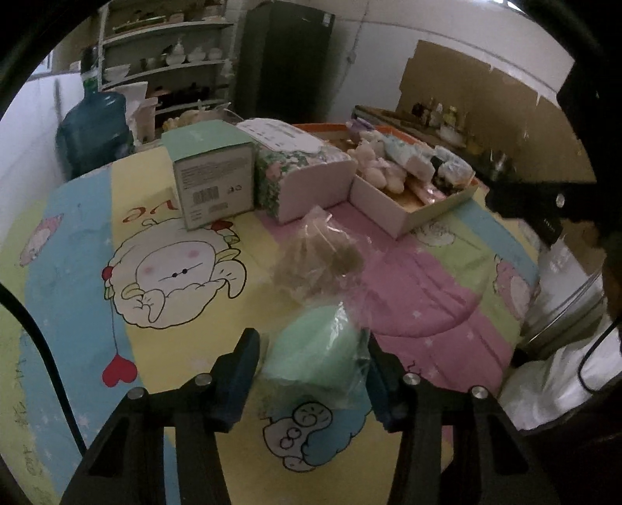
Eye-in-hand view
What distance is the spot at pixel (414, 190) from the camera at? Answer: ~0.278 metres
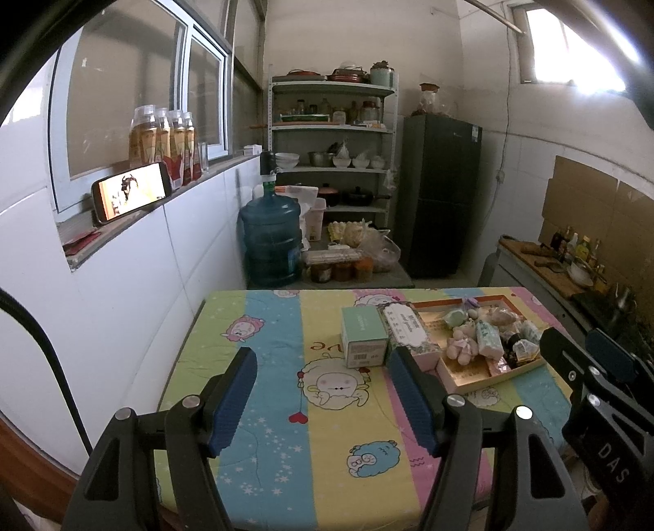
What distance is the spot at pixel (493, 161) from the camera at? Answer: ~1.621 metres
